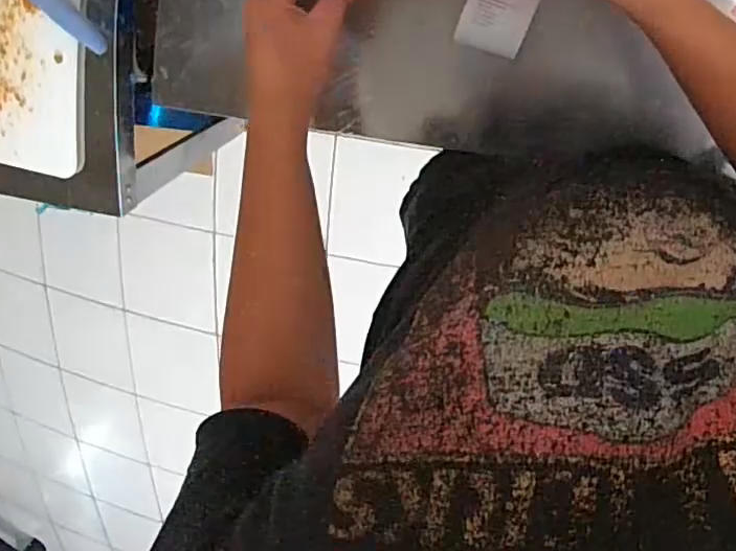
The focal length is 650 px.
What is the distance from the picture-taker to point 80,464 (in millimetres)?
2261

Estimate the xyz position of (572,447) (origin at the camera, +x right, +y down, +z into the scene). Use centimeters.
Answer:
(6.9, 6.4, 21.9)

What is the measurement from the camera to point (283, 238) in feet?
1.548

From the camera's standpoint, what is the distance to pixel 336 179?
149.2 cm

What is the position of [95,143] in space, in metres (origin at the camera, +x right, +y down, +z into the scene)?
(-0.299, -0.124, 0.644)

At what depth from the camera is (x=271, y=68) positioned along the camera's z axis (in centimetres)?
45.8

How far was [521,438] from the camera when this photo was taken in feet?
0.746

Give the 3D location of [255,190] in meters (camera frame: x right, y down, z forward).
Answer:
(-0.085, -0.061, 0.481)

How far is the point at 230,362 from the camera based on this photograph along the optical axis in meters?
0.472

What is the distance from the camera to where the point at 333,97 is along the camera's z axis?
0.568 m

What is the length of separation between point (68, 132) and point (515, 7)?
1.581ft

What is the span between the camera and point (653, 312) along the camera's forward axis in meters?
0.256

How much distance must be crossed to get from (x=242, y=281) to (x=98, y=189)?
0.281 meters

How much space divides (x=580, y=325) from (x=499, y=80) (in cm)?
33.1

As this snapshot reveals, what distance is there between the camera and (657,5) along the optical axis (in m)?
0.358
